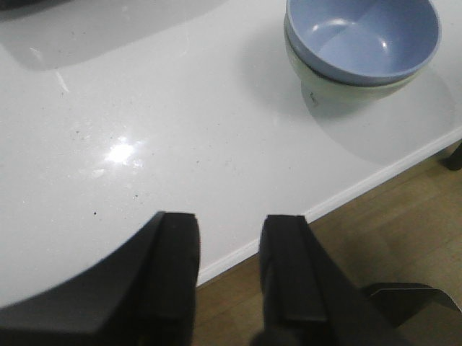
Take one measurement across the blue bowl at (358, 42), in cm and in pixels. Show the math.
Physical size ~ 12.2 cm
Edge pixels: (291, 43), (438, 43)
Size in the image = 438 - 291 = 147 px
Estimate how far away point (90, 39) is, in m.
0.401
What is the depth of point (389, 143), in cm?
33.1
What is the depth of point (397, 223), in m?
1.072
